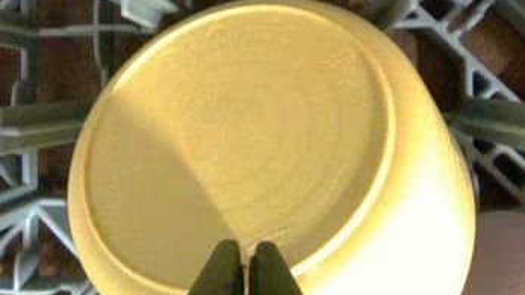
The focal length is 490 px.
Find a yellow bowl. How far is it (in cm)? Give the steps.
Location: (267, 138)
Edges: (71, 164), (470, 185)
Apparent size = √((470 - 71)² + (185 - 164)²) = 400 px
Physical size ≈ 10.2 cm
Depth = focal length × physical size / apparent size = 490 × 10.2 / 400 = 12.5 cm
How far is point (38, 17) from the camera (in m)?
0.218
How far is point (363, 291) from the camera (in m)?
0.103
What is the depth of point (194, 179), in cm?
11.8
